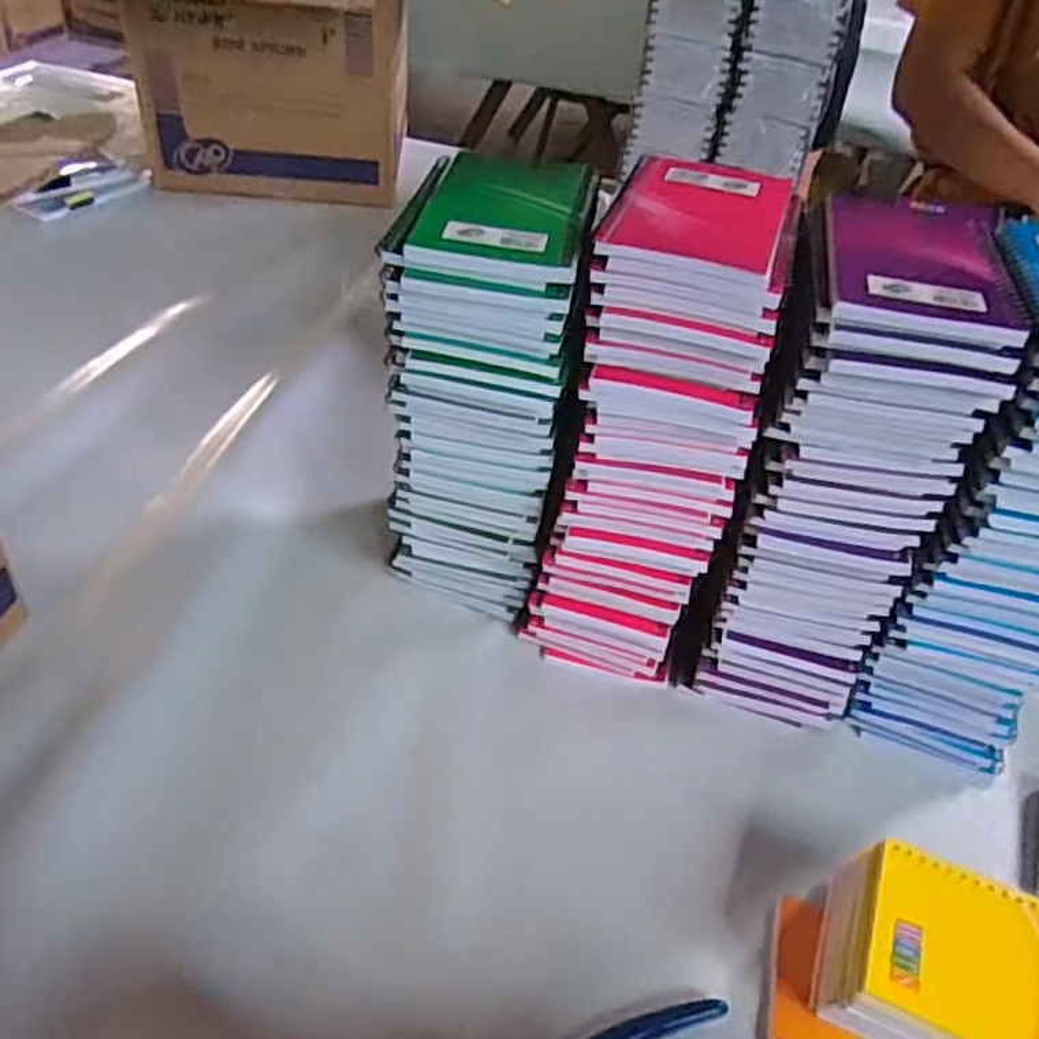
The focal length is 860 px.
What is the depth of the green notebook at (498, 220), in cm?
45.0
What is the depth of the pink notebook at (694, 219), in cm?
43.6
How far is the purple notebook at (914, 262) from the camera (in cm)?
41.7
